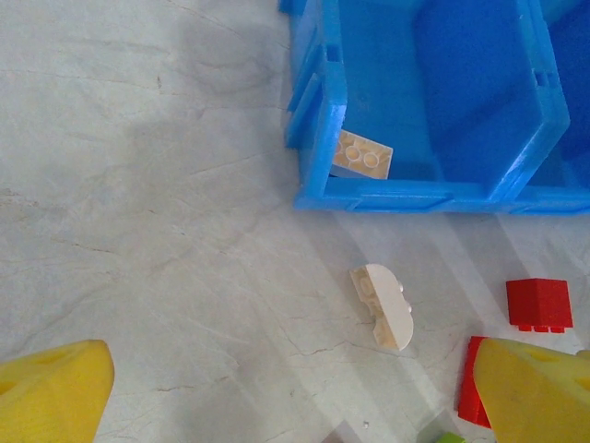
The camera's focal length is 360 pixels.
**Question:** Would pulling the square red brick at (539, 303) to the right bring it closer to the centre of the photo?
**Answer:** No

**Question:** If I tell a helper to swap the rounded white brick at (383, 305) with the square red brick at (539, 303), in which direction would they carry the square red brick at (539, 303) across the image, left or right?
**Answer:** Left

